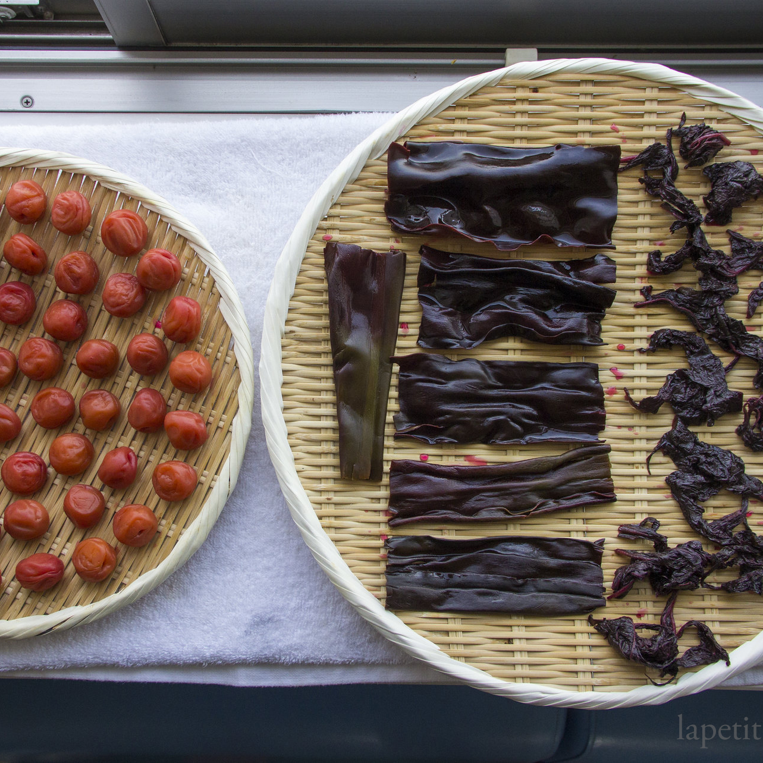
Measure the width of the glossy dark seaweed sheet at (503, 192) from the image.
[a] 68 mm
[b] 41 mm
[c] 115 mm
a
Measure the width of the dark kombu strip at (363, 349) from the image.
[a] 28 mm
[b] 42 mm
b
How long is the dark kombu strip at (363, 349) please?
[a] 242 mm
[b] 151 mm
b
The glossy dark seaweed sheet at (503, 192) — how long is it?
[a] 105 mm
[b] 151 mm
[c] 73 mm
b
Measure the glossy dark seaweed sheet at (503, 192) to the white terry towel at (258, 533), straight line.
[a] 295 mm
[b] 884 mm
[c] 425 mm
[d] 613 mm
a
